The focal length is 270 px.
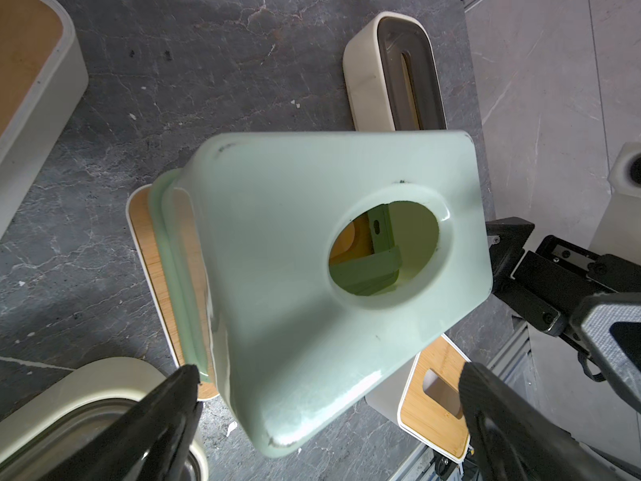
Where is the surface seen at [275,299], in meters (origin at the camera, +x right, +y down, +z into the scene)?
(-0.015, 0.019, 0.095)

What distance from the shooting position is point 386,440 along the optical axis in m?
0.389

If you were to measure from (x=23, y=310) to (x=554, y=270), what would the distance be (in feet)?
1.299

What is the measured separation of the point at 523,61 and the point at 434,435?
0.680m

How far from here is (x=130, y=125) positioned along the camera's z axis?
233mm

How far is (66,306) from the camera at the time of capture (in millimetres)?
211

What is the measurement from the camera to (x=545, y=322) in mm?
197

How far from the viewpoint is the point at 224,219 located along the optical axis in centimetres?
8.6

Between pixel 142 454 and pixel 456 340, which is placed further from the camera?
pixel 456 340

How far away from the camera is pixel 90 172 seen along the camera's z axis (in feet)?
0.718

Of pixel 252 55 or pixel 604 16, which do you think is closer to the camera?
pixel 252 55

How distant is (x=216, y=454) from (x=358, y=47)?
441 millimetres

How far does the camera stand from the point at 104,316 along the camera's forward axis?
0.731 feet

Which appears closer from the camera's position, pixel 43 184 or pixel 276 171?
pixel 276 171

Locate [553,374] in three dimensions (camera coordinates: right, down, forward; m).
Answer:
(0.567, 0.305, 0.641)

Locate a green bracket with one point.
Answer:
[379, 265]

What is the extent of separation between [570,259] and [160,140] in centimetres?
35.6

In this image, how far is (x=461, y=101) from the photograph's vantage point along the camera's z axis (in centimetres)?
52.8
